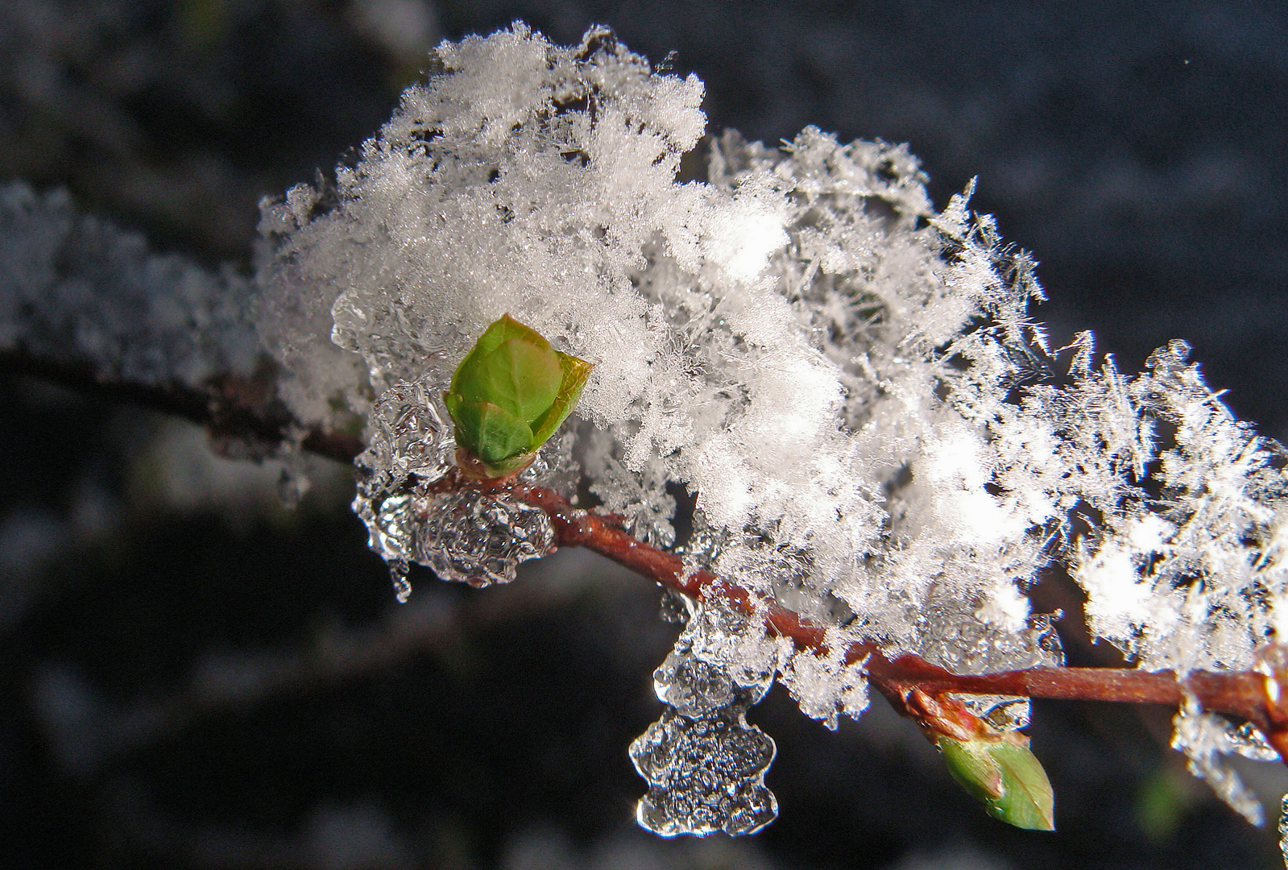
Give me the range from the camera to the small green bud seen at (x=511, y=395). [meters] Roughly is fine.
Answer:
0.05 meters, roughly.
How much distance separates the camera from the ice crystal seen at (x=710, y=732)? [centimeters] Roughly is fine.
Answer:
Depth: 6 centimeters.
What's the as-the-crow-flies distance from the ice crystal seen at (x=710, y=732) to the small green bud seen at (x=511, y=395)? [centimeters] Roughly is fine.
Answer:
Roughly 3 centimeters.
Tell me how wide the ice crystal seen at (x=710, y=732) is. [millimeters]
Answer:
I'd estimate 8 millimeters.
